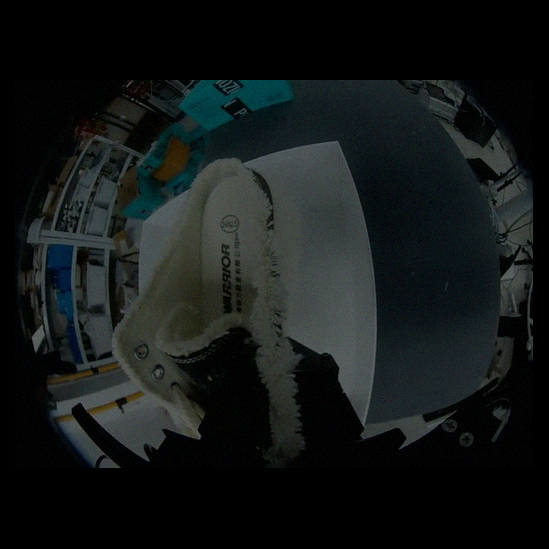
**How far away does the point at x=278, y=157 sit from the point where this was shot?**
Approximately 4.9in

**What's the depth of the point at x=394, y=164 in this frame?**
Approximately 8.0in

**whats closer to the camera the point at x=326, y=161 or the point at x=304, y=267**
The point at x=326, y=161

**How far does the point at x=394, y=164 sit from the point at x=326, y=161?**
Approximately 8.0in

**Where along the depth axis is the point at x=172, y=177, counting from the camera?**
Approximately 46.7in

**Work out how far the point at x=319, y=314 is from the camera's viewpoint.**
Approximately 9.8in

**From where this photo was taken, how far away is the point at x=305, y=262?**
Approximately 10.1in

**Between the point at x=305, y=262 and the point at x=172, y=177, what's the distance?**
Approximately 66.6in

